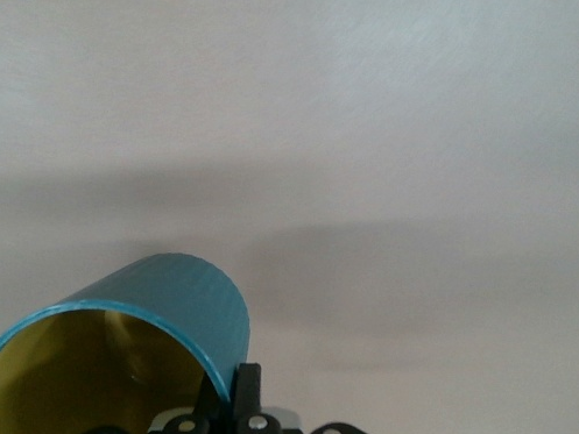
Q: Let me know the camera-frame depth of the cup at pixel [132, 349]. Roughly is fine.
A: The depth is 21cm.
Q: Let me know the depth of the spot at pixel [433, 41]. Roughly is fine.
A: The depth is 28cm.
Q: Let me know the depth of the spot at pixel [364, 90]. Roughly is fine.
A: The depth is 28cm.
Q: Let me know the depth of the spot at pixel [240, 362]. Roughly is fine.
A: The depth is 17cm.
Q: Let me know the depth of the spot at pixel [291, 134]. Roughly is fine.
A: The depth is 29cm.
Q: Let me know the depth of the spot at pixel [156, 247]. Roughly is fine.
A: The depth is 30cm.
